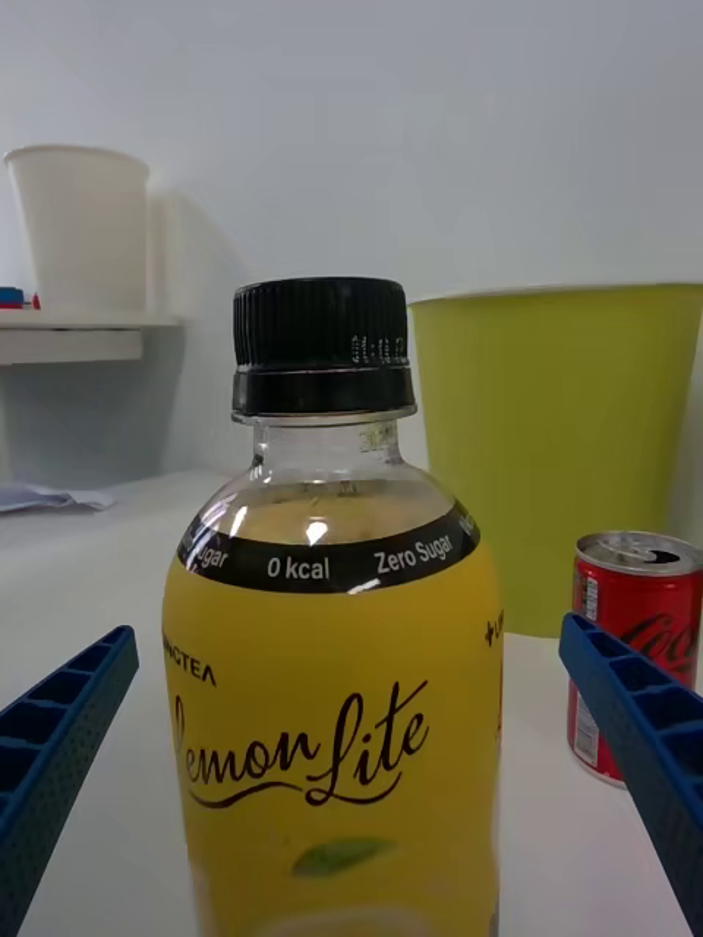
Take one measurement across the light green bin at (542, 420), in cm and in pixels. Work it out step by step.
True size ≈ 16.2 cm
Edges: (431, 467), (674, 457)
Apparent size = √((674 − 431)² + (467 − 457)²) = 243 px
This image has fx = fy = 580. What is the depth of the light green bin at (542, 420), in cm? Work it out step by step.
Depth = focal length × true size / apparent size = 580 × 16.2 / 243 = 38.7 cm
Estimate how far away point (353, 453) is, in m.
0.10
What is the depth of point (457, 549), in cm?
9.4
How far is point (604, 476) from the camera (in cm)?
35.9
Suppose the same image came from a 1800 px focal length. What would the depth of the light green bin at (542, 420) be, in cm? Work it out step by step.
Depth = focal length × true size / apparent size = 1800 × 16.2 / 243 = 120.0 cm
